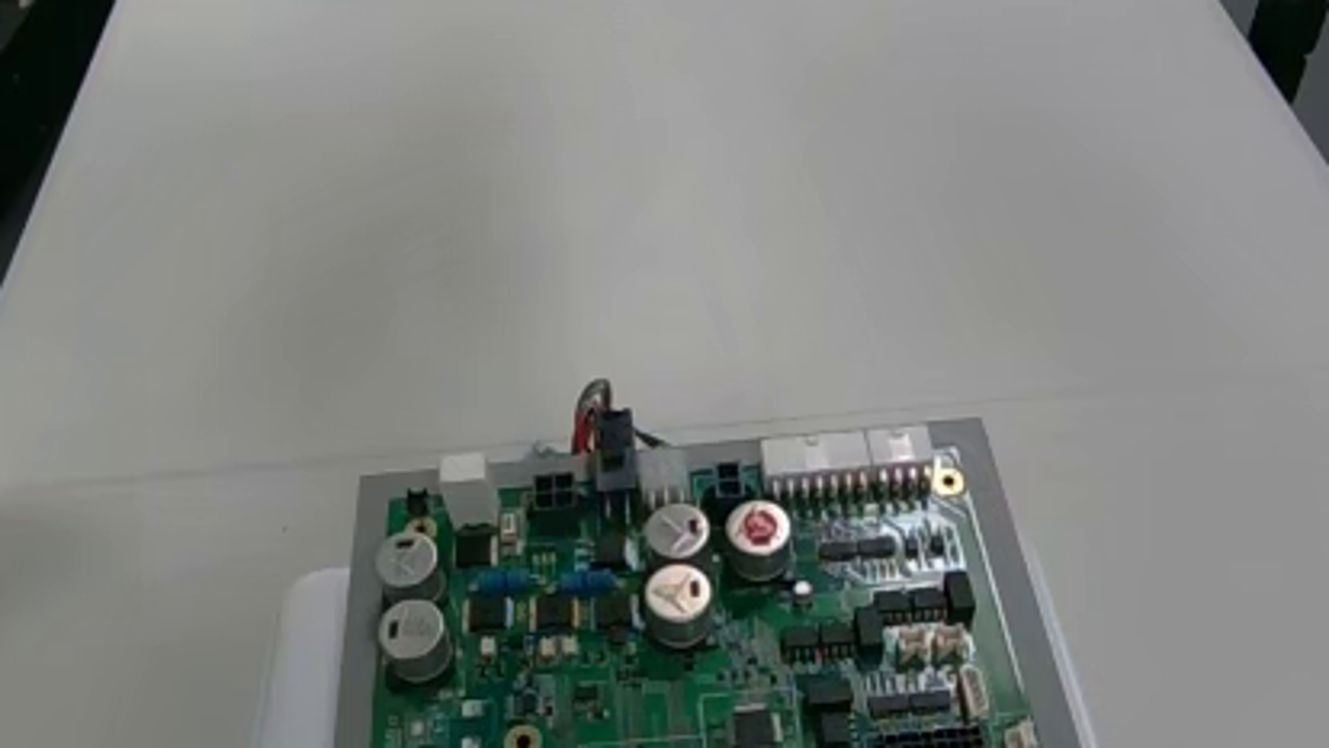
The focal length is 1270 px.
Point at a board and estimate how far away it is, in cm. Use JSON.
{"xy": [714, 727], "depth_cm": 32.5}
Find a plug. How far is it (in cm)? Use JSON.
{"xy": [611, 444], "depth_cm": 36.8}
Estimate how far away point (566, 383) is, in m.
0.599
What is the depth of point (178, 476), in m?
0.579
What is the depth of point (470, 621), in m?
0.349
